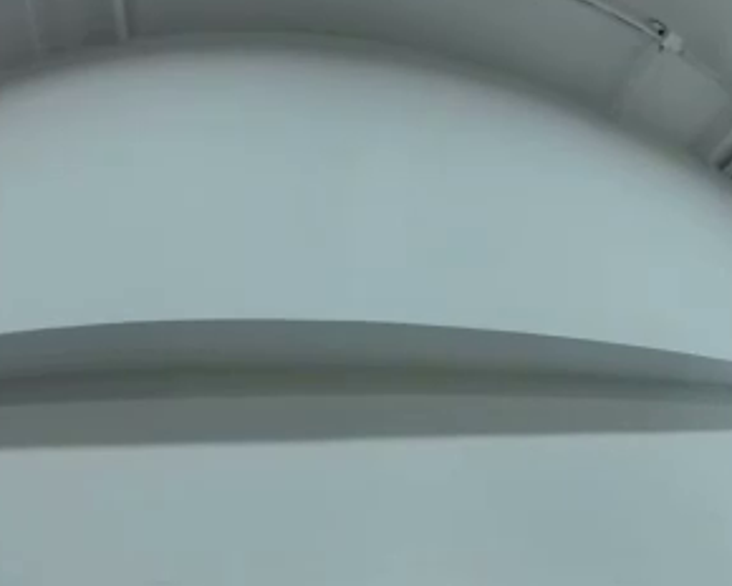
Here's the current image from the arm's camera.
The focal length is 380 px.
(1) Which object lies further away from the lens, the spot at (395, 127) or the spot at (402, 332)?
Solution: spot at (395, 127)
(2) What's the camera's distance to the spot at (210, 364) (mm)?
Solution: 780
(3) Which is the more faraway one, the spot at (352, 142) or the spot at (503, 473)?
Solution: spot at (352, 142)
(4) depth of the spot at (387, 551)
I need it in mm.
Solution: 565
(5) Length of the straight line joining the spot at (395, 127) and the spot at (687, 445) (mm)?
Solution: 1241
(6) How far does the spot at (687, 445) lie from the point of view of this shot (mm)?
Solution: 732
(7) Quick check: how far is the spot at (387, 551) from the spot at (210, 364) (mm)?
Solution: 500
(8) Please estimate how far the spot at (402, 332) lies from the spot at (503, 473). I need it in mm.
Solution: 351
